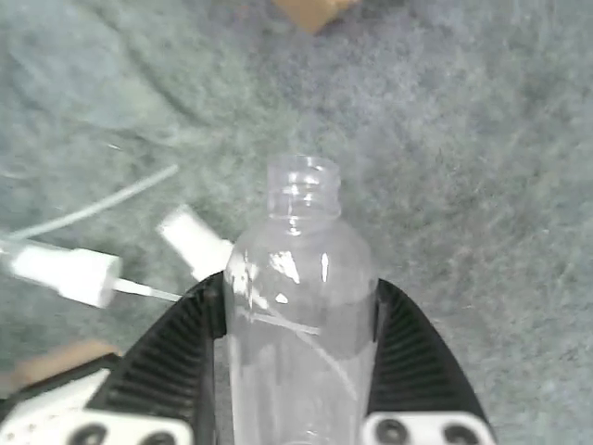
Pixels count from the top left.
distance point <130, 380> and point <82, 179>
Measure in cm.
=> 12.8 centimetres or so.
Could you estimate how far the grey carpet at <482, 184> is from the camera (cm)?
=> The camera is 21.3 centimetres from the grey carpet at <482, 184>.
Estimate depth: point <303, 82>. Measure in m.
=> 0.191 metres, roughly.
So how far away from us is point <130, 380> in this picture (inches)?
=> About 3.5 inches.
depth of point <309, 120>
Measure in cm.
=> I'd estimate 19.5 centimetres.
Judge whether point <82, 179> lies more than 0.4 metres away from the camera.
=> no
